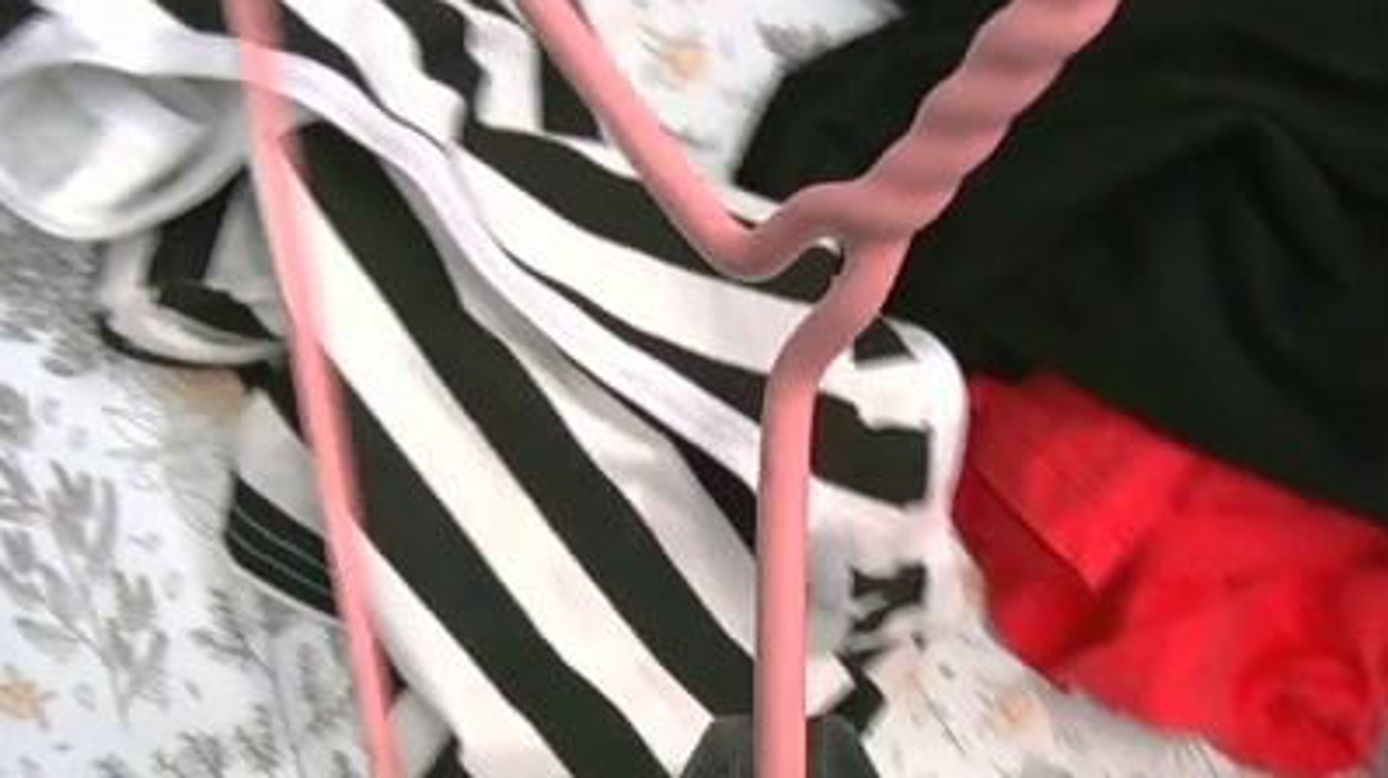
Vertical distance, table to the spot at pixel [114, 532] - 0.00 m
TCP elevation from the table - 0.26 m
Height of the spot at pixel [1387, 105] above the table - 0.08 m
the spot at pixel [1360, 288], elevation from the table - 0.09 m
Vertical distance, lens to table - 0.40 m
